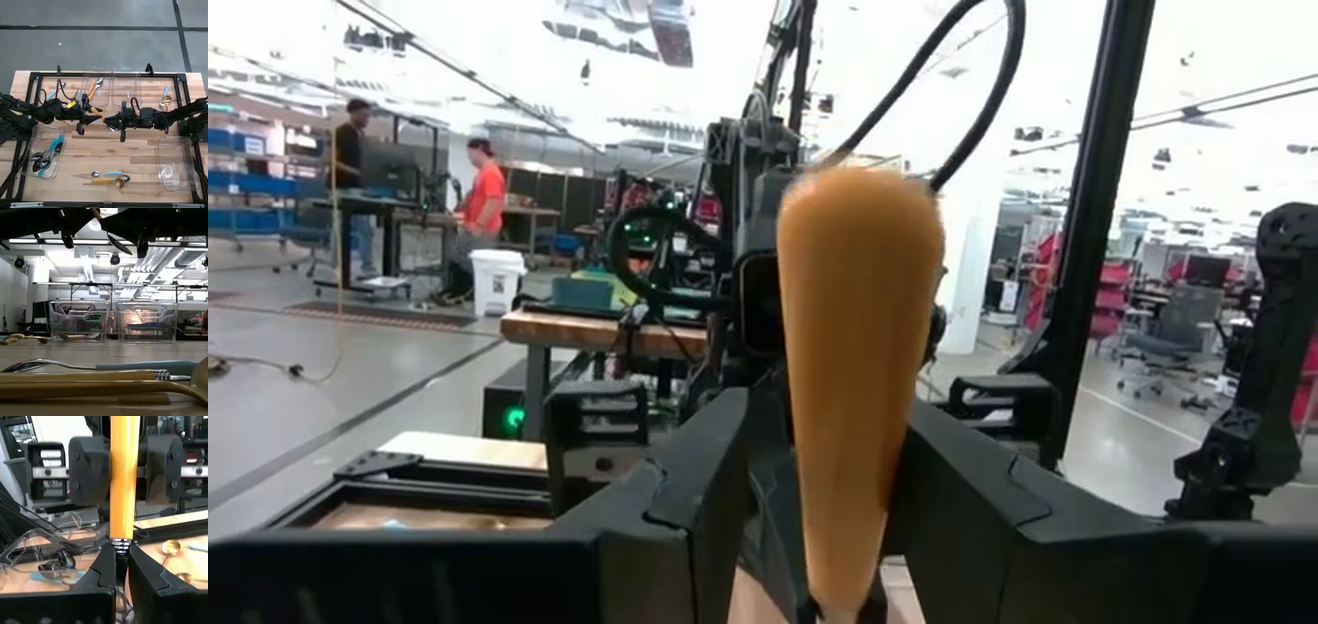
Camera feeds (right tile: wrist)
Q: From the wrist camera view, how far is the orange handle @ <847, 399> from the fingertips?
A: 3.2 centimeters
